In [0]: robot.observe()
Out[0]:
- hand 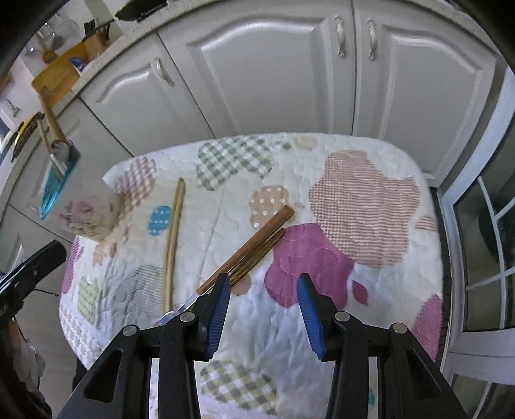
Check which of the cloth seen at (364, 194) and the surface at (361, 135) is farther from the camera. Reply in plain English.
Of the cloth seen at (364, 194) and the surface at (361, 135), the one with the larger depth is the surface at (361, 135).
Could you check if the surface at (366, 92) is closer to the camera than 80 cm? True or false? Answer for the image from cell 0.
True
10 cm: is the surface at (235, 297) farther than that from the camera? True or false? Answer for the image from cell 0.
True
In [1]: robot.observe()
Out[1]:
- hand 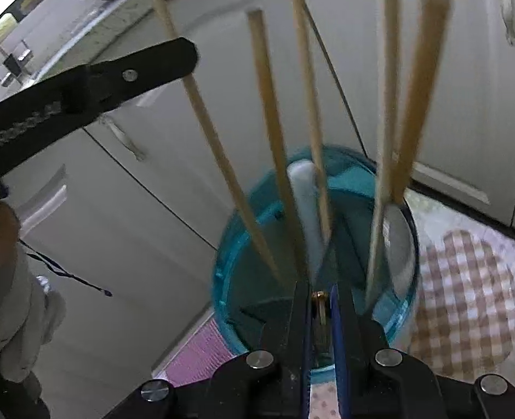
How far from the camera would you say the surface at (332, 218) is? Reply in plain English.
The surface at (332, 218) sits 20.3 cm from the camera.
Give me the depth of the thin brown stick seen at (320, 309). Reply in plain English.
The thin brown stick seen at (320, 309) sits 11.0 cm from the camera.
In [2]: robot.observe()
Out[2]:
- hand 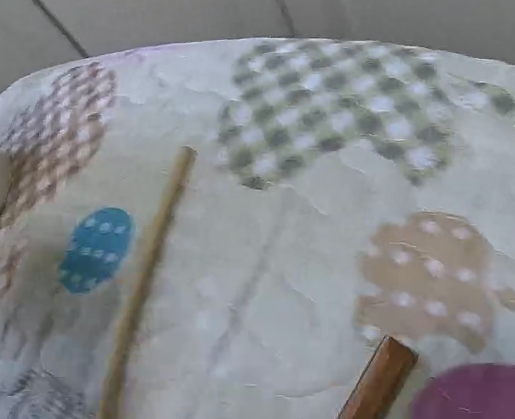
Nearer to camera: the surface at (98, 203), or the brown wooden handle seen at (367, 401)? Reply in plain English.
Comparing the surface at (98, 203) and the brown wooden handle seen at (367, 401), the smaller distance from the camera belongs to the brown wooden handle seen at (367, 401).
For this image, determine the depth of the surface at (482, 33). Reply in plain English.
In this image, the depth of the surface at (482, 33) is roughly 44.1 cm.
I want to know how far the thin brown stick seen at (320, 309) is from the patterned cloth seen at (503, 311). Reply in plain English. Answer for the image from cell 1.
The distance from the thin brown stick seen at (320, 309) to the patterned cloth seen at (503, 311) is 19.1 cm.
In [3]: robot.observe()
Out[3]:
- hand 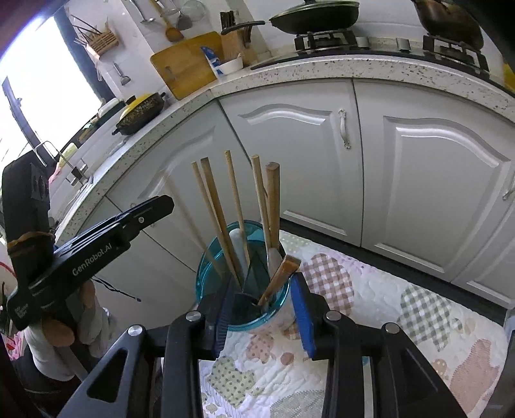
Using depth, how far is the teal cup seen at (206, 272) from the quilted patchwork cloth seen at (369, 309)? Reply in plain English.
In the real scene, the teal cup seen at (206, 272) and the quilted patchwork cloth seen at (369, 309) are separated by 23.8 cm, point to point.
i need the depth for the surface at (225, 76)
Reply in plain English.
The camera sees the surface at (225, 76) at a depth of 64.9 cm.
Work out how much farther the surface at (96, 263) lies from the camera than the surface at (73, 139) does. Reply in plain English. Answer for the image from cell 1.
The depth gap between the surface at (73, 139) and the farther surface at (96, 263) is 10.7 cm.
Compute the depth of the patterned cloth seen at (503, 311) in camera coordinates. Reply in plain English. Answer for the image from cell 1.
In camera coordinates, the patterned cloth seen at (503, 311) has a depth of 19.9 cm.
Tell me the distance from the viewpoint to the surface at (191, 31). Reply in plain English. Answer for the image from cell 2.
Relative to the camera, the surface at (191, 31) sits at a depth of 66.5 cm.
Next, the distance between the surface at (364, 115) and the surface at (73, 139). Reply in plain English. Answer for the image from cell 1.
Measured point to point, the surface at (364, 115) and the surface at (73, 139) are 63.6 cm apart.
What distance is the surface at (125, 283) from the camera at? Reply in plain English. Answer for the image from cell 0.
The distance between the lens and the surface at (125, 283) is 20.1 cm.
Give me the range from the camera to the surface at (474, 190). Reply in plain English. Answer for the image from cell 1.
The depth of the surface at (474, 190) is 63.9 cm.
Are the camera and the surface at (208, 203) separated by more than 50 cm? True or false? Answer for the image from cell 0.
False
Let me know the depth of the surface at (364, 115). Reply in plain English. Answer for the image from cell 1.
The surface at (364, 115) lies at roughly 76.5 cm from the camera.
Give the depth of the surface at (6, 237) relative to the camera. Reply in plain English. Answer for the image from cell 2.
Measured from the camera, the surface at (6, 237) is 23.1 cm away.
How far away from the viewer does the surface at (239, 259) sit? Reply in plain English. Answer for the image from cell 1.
The surface at (239, 259) lies at roughly 21.1 cm from the camera.
